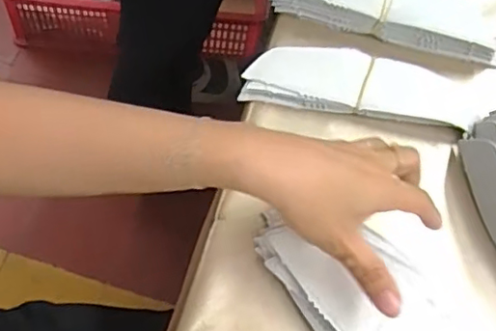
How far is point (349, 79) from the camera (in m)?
0.50
